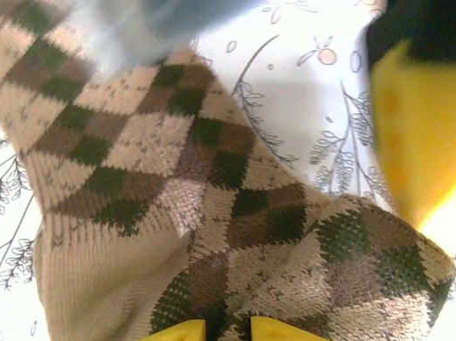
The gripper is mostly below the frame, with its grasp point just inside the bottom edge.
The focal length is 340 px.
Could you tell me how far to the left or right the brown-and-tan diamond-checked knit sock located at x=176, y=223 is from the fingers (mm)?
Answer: left by 16
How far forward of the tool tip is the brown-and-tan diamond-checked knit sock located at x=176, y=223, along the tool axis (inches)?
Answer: 1.2
